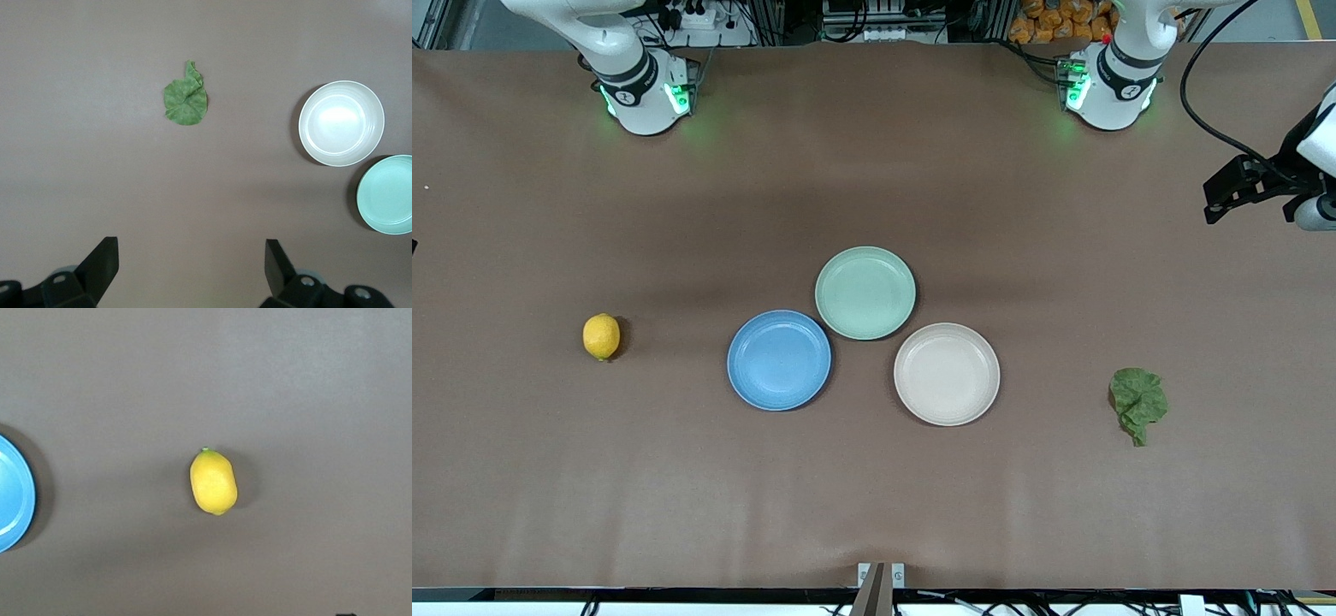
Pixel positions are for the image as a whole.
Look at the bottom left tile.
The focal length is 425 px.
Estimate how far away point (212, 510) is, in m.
0.555
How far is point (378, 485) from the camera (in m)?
0.597
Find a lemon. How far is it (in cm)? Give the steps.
Position in the image: (215, 483)
Endpoints: (207, 448), (219, 515)
Apparent span = √((219 − 207)² + (515 − 448)²) = 68 px
Actual span ≈ 8.9 cm
Depth = focal length × actual span / apparent span = 425 × 8.9 / 68 = 55.6 cm
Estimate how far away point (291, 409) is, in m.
0.587
